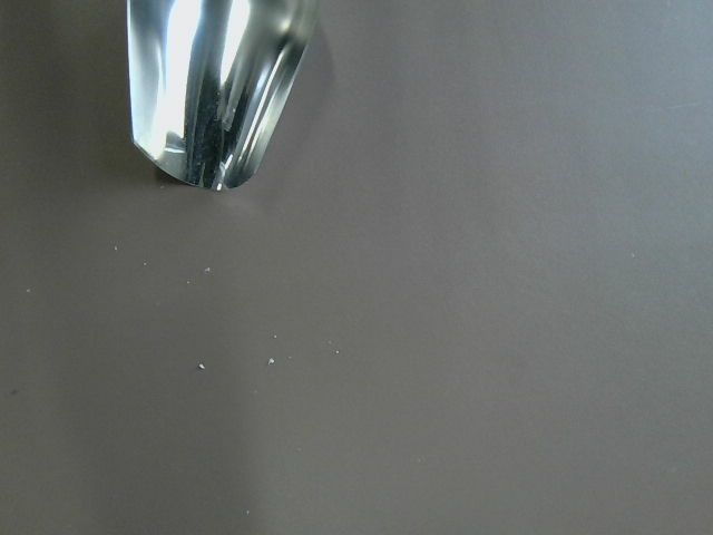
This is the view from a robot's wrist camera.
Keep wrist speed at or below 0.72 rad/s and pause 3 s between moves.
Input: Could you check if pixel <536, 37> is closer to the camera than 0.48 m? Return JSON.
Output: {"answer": true}
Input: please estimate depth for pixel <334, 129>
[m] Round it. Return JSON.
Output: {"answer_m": 0.30}
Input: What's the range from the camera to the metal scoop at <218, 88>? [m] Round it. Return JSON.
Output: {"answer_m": 0.28}
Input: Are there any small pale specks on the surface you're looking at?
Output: Yes, a few.
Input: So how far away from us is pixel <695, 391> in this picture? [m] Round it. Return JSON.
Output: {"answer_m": 0.31}
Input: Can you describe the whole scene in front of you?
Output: A shiny, curved metal piece, shaped like the end of a scoop, comes in from the top edge of the view towards the left. Below and around it is a plain, dark grey-brown surface with a few tiny pale crumbs or specks scattered on it. The rest of the surface is bare and looks a little lighter towards the right.
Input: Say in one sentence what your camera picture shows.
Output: It shows a shiny, scoop-like metal piece over a plain greyish surface dotted with a few small pale specks.
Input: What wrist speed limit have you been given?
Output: 0.72 rad/s
